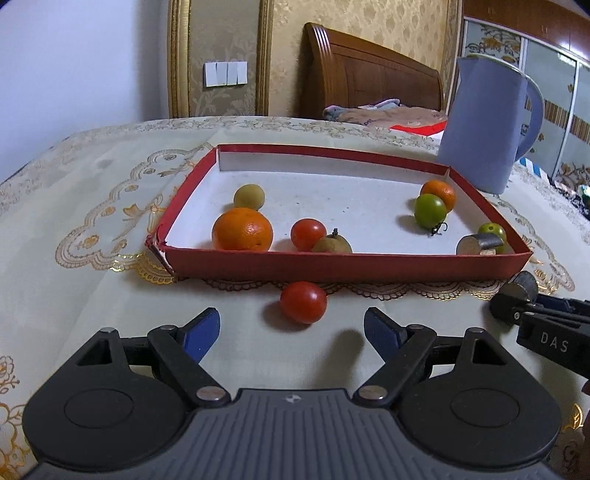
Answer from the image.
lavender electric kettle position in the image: (483, 126)
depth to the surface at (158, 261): 0.20 metres.
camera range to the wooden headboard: 1.27 metres.
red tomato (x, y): (307, 233)
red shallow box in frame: Yes.
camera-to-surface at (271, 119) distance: 0.57 metres.
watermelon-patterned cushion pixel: Not in the image.
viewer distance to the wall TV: Not visible.
